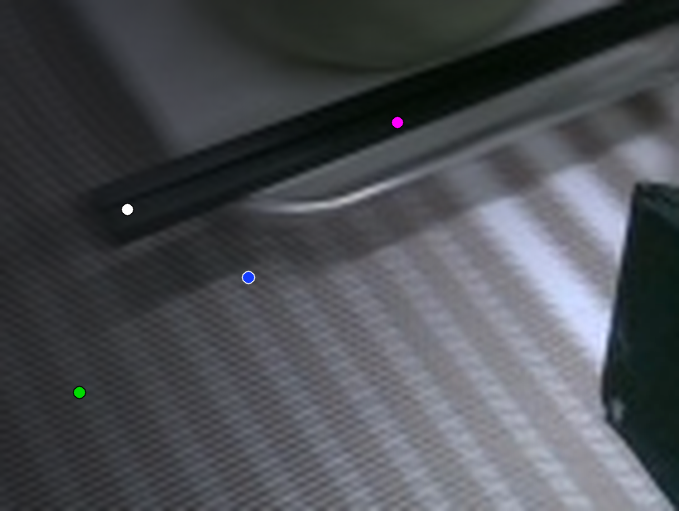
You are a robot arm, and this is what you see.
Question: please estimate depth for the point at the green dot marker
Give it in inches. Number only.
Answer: 8.3

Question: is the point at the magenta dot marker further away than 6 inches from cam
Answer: yes

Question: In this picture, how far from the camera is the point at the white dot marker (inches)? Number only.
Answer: 8.7

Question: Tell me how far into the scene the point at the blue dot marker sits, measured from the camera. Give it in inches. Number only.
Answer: 9.2

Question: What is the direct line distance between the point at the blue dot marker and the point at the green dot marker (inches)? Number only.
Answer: 1.8

